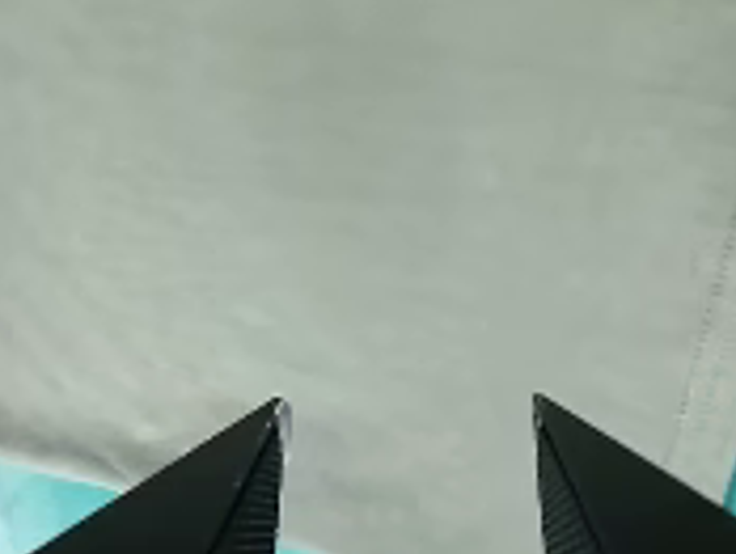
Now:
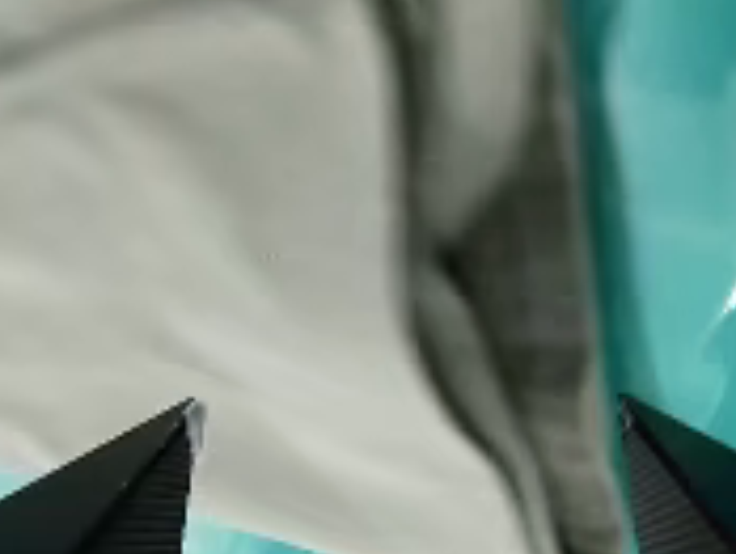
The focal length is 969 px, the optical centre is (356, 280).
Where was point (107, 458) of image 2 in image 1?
on the gripper
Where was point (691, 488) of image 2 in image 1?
on the gripper
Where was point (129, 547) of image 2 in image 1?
on the gripper
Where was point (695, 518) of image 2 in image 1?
on the gripper
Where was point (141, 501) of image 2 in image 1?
on the gripper
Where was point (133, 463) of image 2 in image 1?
on the gripper
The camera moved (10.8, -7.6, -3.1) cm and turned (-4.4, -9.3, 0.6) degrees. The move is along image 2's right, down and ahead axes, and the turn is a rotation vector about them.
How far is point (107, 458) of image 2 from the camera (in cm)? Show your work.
Same point in image 1: it moves with the camera, so can't triangulate
Estimated depth: about 13.9 cm
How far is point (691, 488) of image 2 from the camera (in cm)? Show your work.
Same point in image 1: it moves with the camera, so can't triangulate
Estimated depth: about 14.4 cm
